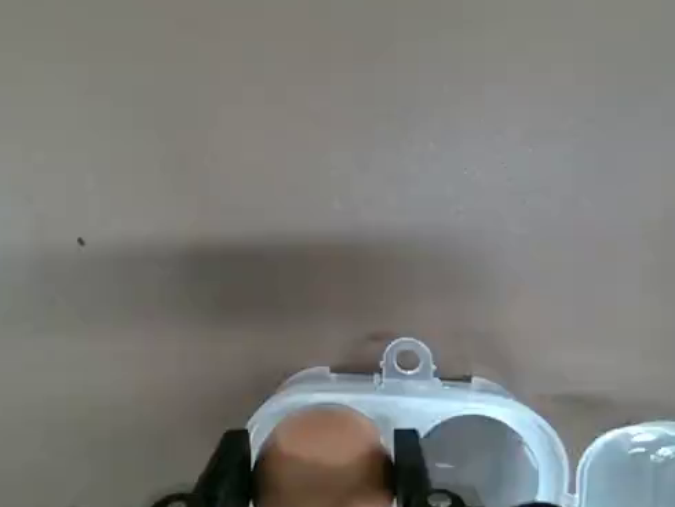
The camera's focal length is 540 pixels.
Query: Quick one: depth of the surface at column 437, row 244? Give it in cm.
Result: Estimated at 19.0 cm.
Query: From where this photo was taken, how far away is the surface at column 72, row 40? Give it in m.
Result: Close to 0.197 m.
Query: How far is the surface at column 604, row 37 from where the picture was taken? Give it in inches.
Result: Approximately 7.3 in.
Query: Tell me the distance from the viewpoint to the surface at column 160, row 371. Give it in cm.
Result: It's roughly 19.8 cm from the lens.
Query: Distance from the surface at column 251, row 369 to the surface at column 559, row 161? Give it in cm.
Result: Just about 13.4 cm.
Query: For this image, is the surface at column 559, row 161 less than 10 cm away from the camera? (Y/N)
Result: N.
